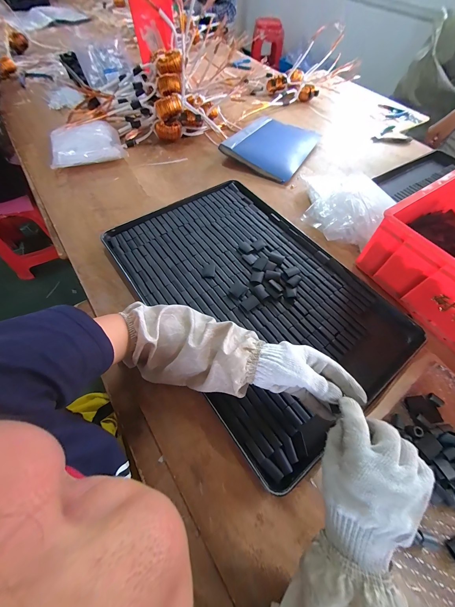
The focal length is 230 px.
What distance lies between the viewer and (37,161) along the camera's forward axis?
0.72 metres

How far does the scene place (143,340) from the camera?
32.3cm

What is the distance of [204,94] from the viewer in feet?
2.79

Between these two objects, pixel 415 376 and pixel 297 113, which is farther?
pixel 297 113

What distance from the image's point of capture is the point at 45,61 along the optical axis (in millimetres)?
1135

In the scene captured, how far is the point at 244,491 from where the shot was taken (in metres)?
0.32

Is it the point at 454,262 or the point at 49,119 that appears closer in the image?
the point at 454,262

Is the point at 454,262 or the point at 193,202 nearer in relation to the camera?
the point at 454,262

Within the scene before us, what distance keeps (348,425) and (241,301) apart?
27.1cm

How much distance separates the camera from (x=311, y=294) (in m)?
0.47

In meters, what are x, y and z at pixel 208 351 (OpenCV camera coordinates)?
(-0.027, 0.068, 0.326)

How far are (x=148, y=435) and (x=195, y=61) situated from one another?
1.06 m

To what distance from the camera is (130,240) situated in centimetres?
53.2

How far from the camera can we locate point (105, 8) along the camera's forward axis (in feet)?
5.44

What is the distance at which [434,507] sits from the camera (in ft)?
1.04

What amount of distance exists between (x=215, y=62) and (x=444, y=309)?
3.236 feet

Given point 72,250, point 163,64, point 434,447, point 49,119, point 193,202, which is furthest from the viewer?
point 49,119

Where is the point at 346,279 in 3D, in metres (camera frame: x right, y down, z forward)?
(0.252, -0.051, 0.489)

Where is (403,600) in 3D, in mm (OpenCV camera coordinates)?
(156, 264, 204)

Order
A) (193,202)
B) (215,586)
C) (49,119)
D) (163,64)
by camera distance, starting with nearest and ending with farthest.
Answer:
(215,586)
(193,202)
(163,64)
(49,119)

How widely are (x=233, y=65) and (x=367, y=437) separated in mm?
1518

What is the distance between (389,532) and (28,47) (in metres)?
2.16

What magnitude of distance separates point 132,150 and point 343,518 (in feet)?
3.23
